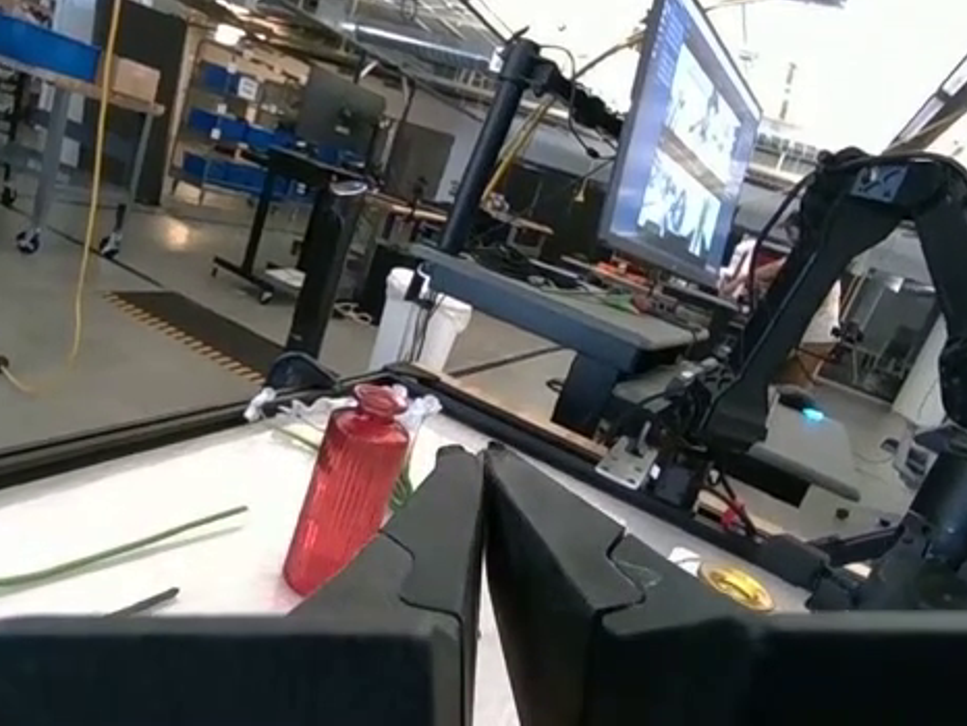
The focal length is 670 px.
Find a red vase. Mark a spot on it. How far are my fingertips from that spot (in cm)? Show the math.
Where the fingertips would meet: at (485, 476), depth ≈ 11.0 cm
Red vase: at (364, 449), depth ≈ 38.9 cm
Forward = object depth - fingertip depth = 38.9 - 11.0 = 27.9 cm
Right of the fingertips ≈ -4.4 cm
Down from the fingertips ≈ 3.3 cm
Total distance = √(forward² + right² + down²) = √(27.9² + (-4.4)² + 3.3²) = 28.4 cm
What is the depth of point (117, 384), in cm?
251.1
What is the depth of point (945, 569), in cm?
42.7
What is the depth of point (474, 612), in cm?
7.0
